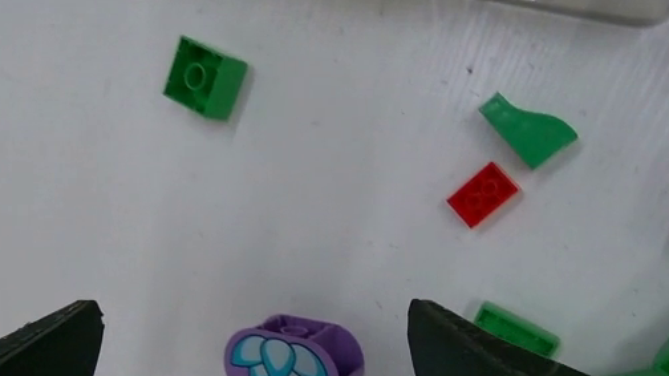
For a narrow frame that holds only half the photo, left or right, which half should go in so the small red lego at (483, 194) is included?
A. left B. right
B.
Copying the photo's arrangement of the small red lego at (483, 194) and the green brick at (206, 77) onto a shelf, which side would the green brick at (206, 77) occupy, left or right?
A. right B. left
B.
